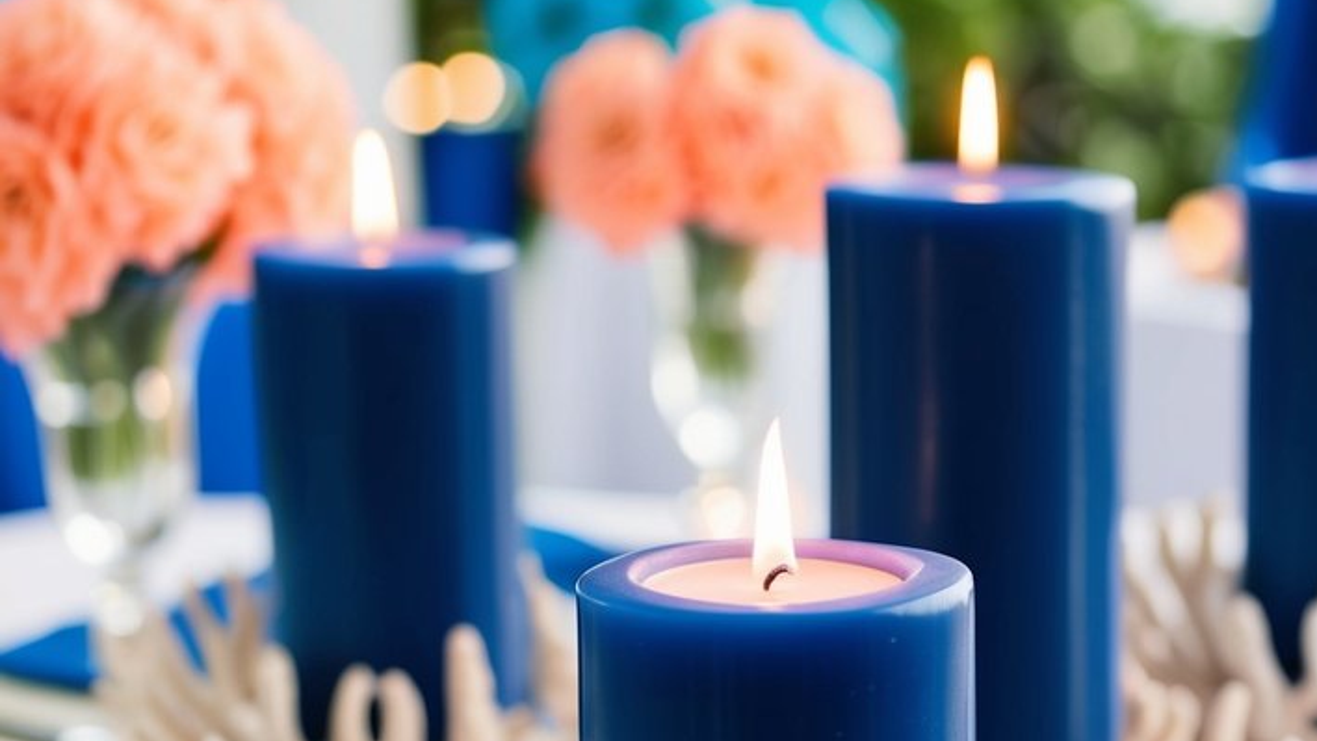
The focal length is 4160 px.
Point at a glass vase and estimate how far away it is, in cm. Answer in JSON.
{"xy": [121, 431], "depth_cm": 133.4}
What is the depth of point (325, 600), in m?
1.175
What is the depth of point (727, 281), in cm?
156.1
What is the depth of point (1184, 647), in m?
1.252
